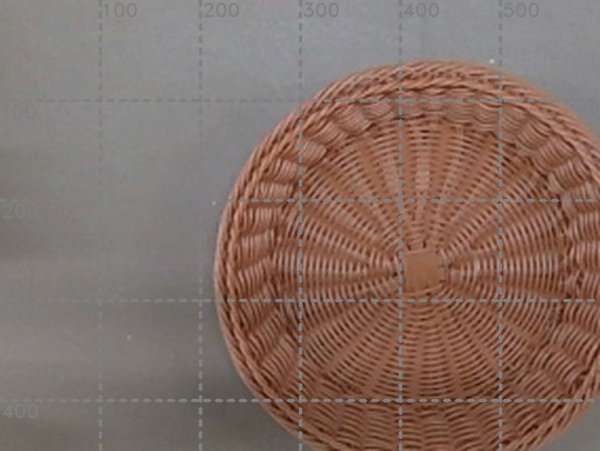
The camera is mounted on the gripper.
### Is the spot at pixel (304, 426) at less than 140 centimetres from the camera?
yes

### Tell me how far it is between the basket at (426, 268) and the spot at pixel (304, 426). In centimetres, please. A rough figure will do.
15

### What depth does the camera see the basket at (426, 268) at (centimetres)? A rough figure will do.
60

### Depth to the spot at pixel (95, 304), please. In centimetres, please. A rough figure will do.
64

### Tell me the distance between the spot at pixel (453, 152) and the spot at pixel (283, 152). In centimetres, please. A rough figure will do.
12

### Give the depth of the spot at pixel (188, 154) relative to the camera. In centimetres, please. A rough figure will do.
62

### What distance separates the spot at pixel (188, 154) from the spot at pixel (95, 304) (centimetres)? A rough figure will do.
14

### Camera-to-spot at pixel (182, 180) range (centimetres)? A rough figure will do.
62

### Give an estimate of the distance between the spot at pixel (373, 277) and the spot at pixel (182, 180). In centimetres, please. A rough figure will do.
16

